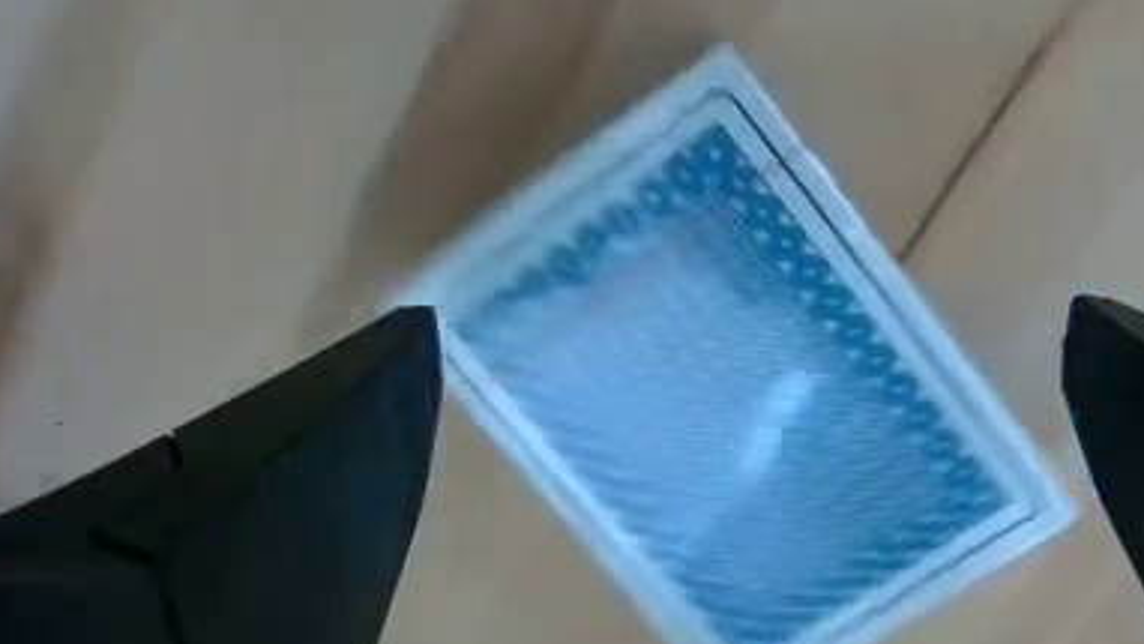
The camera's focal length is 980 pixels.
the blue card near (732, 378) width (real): 9.3 centimetres
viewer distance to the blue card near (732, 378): 15.0 centimetres
